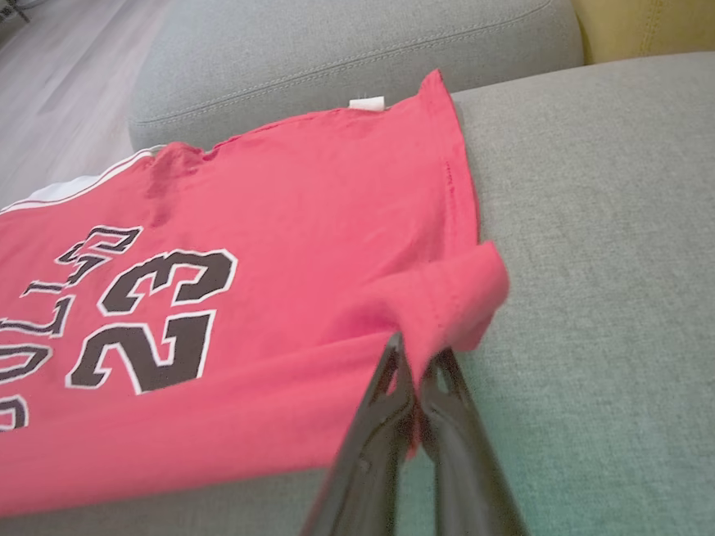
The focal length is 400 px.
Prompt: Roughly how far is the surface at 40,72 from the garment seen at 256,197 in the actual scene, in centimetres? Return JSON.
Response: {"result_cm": 215.4}

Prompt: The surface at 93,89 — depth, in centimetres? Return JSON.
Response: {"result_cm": 157.1}

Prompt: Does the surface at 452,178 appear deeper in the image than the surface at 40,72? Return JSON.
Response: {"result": false}

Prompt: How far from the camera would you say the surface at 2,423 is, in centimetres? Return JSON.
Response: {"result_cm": 20.9}

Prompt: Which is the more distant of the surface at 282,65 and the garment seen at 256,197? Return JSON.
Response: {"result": "surface at 282,65"}

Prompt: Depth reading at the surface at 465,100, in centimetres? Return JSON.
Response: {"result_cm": 30.6}

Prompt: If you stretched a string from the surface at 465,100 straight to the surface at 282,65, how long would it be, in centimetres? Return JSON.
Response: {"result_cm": 25.2}

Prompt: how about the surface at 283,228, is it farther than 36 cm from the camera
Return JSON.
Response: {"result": false}

